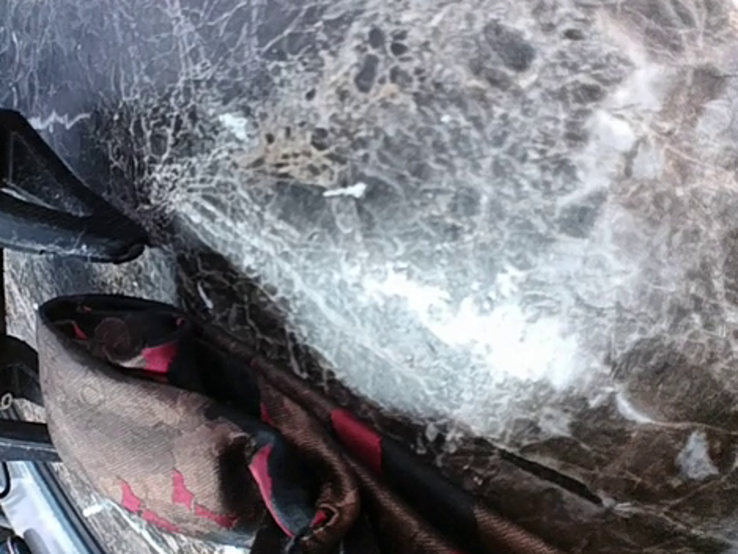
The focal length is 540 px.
the surface at (x=217, y=461) depth (from camera) = 8.8 centimetres
point-to-point distance the surface at (x=85, y=74)–the surface at (x=154, y=485) = 11.5 centimetres
the surface at (x=140, y=551) z distance from camera = 21.0 centimetres
farther object (the surface at (x=85, y=74) | the surface at (x=154, y=485)) = The surface at (x=85, y=74)
est. distance the surface at (x=542, y=472) to the surface at (x=560, y=213) = 3.8 centimetres
foreground pick, the surface at (x=2, y=38) vs the surface at (x=560, y=213) = The surface at (x=560, y=213)
camera range to the surface at (x=542, y=472) = 7.3 centimetres
straight-line distance the surface at (x=217, y=461) to the surface at (x=140, y=551) = 17.2 centimetres
